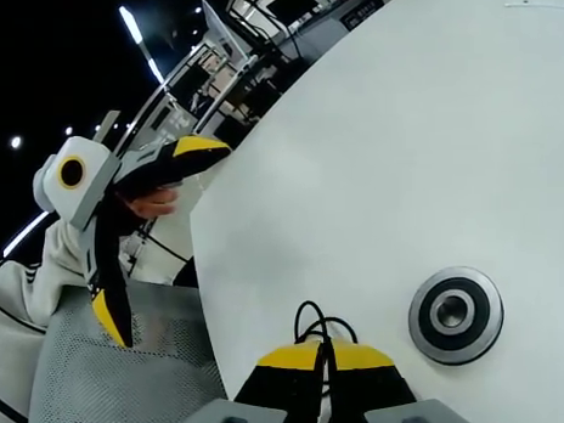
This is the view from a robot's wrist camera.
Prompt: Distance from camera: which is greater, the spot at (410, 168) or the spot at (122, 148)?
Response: the spot at (122, 148)

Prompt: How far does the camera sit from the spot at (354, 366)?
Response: 7.6 cm

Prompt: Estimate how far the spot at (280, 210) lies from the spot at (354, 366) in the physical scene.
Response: 19.8 cm

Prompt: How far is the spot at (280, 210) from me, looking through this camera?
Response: 26.4 cm

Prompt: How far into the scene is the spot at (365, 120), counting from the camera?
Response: 24.2 cm

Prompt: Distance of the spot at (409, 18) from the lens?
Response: 34.3 cm

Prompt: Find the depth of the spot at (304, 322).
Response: 16.0 cm

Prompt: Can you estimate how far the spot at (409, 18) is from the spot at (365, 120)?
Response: 33.0 cm

